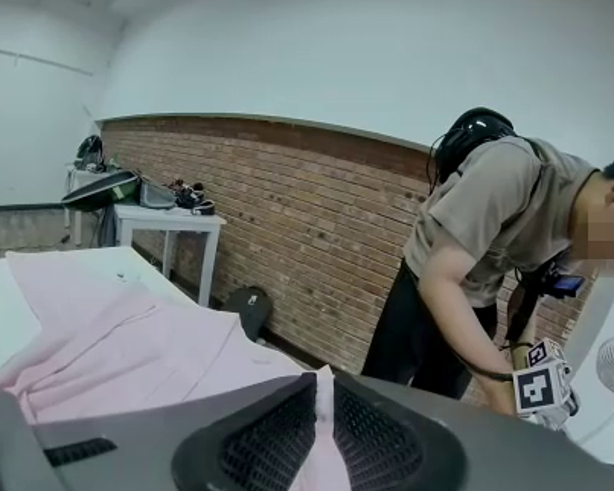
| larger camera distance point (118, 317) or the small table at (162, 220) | small table at (162, 220) |
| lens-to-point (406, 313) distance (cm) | 63.2 |
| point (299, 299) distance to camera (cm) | 138.1 |
